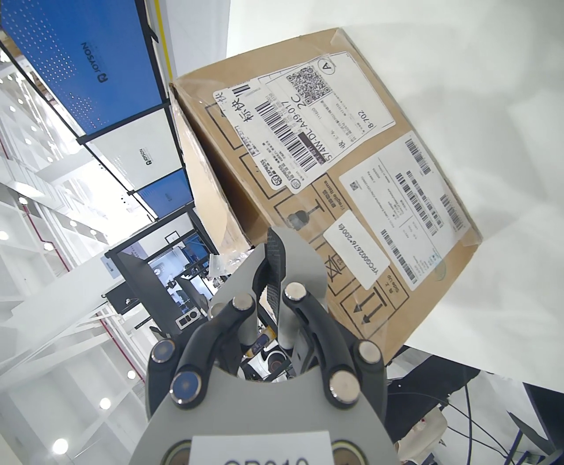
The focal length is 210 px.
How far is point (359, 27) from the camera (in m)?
0.163
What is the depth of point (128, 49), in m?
1.751
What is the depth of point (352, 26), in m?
0.167
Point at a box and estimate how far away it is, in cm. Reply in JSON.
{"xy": [304, 141], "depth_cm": 15.1}
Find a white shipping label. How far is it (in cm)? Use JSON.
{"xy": [398, 189], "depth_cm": 17.0}
